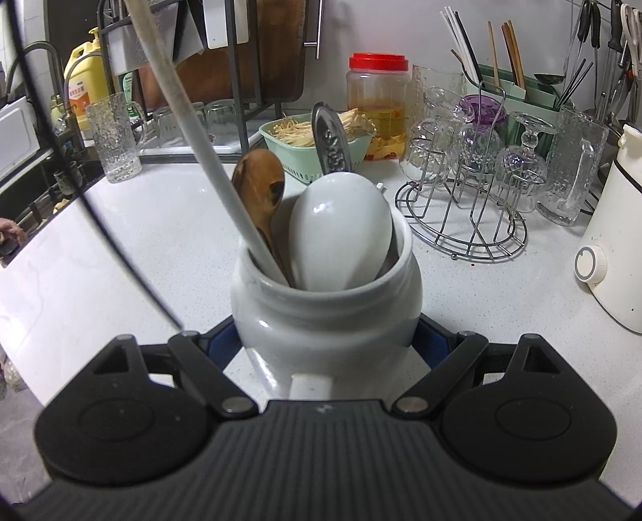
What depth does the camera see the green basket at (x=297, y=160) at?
34.5cm
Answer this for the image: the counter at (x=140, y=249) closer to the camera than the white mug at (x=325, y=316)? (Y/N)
N
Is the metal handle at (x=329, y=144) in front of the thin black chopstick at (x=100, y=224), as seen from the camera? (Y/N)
Y
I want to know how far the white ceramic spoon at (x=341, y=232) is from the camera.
10.1cm
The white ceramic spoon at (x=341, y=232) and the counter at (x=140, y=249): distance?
29.1cm
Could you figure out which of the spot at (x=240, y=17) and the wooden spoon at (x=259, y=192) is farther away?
The spot at (x=240, y=17)
